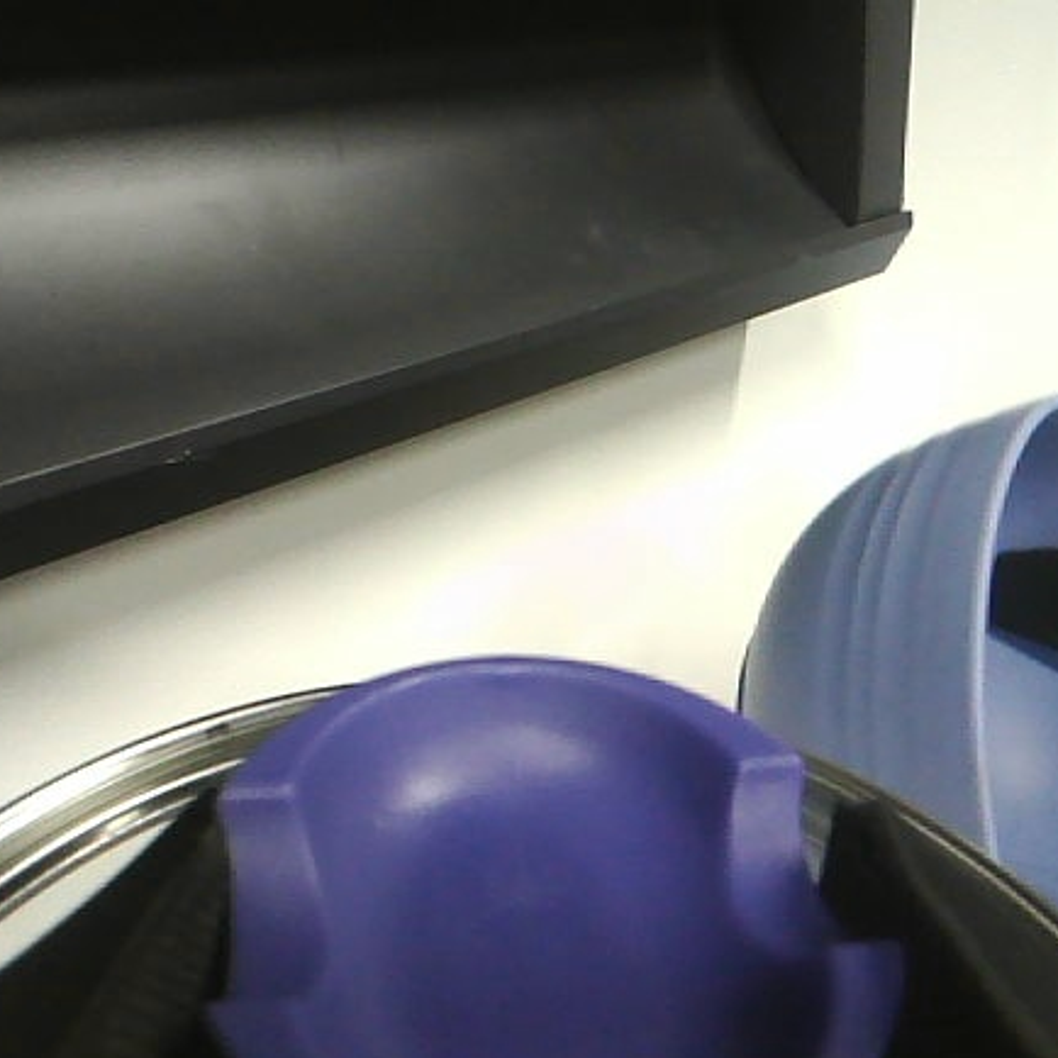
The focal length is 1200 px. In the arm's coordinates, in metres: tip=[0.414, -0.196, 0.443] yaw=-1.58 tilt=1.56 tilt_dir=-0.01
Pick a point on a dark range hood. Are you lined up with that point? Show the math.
Dark range hood: pixel (123, 266)
Where the gripper would land, going straight down: (545, 878)
Offset right in the picture ≈ -0.092 m
Offset up in the picture ≈ 0.194 m
Picture right, in the arm's axes = (cos(yaw), sin(yaw)) = (cos(-1.58), sin(-1.58)) = (-0.009, -1.000)
Picture up, in the arm's axes = (-sin(yaw), cos(yaw)) = (1.000, -0.009)
Move = offset right * picture right + offset up * picture up = -0.092 * (-0.009, -1.000) + 0.194 * (1.000, -0.009) = (0.195, 0.090) m
New position = tip + move = (0.414, -0.196) + (0.195, 0.090) = (0.609, -0.106) m
Distance to move = sqrt(0.195^2 + 0.090^2) = 0.215 m
Lined up (within 0.02 m)? 0.215 >= 0.02, so no
